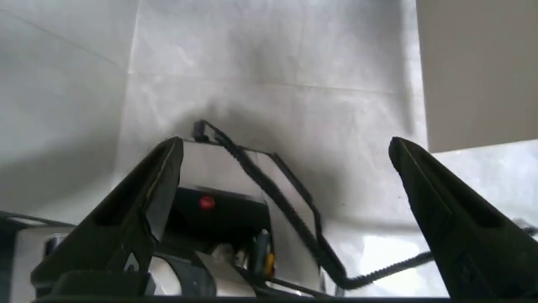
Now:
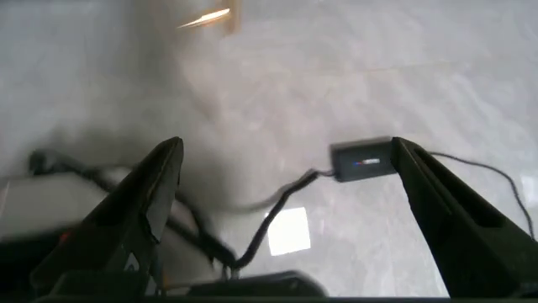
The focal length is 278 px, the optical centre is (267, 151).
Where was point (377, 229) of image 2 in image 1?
out of view
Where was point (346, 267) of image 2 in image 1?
out of view
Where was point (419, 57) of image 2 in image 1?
out of view
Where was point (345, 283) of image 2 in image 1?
out of view
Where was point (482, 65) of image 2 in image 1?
out of view
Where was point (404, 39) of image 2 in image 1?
out of view
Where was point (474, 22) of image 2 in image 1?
out of view
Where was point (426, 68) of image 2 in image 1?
out of view
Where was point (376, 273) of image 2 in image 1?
out of view
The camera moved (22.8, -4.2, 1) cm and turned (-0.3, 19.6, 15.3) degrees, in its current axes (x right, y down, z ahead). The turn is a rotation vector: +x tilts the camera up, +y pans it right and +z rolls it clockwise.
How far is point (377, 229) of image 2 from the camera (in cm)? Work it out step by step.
Match in image 1: out of view, so can't triangulate
Depth by eye ≈ 83.6 cm
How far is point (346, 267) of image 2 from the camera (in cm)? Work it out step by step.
Match in image 1: out of view, so can't triangulate
Depth by eye ≈ 82.6 cm
